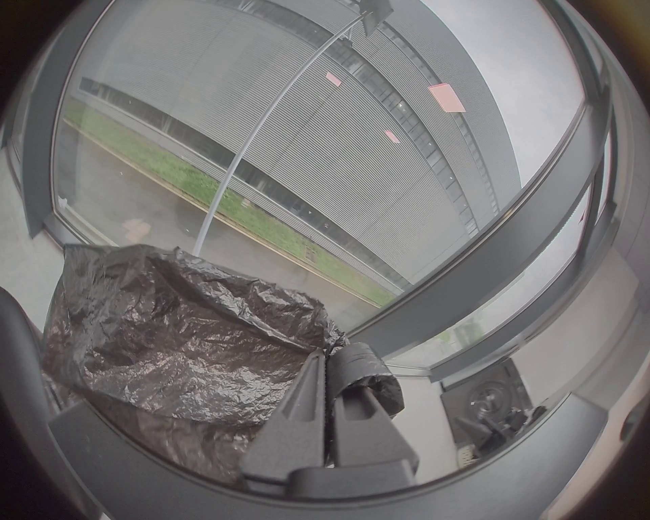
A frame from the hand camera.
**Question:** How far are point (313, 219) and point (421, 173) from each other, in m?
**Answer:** 0.307 metres.

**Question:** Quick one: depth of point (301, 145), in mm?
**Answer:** 385 millimetres.

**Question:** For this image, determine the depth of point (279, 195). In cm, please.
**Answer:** 40.8 centimetres.

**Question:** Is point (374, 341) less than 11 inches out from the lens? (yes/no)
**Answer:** No.

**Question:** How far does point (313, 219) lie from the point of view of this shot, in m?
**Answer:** 0.437 metres.

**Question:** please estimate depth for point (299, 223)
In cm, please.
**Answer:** 44.0 centimetres.

